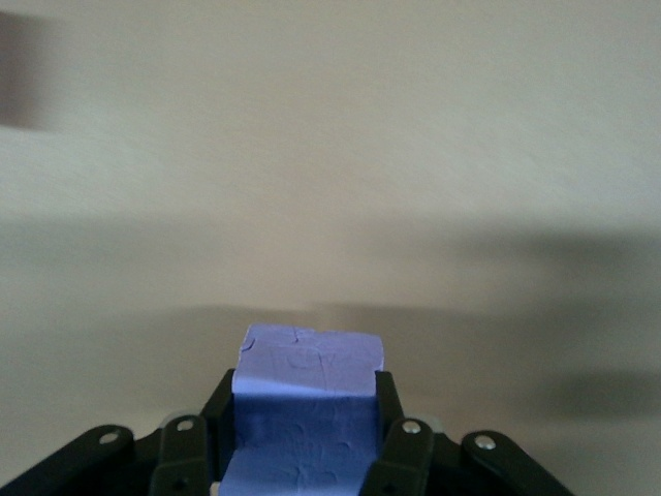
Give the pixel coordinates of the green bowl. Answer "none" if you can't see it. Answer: none
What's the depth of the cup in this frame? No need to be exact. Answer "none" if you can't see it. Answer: none
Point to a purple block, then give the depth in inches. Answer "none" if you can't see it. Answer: (307, 357), 6 inches
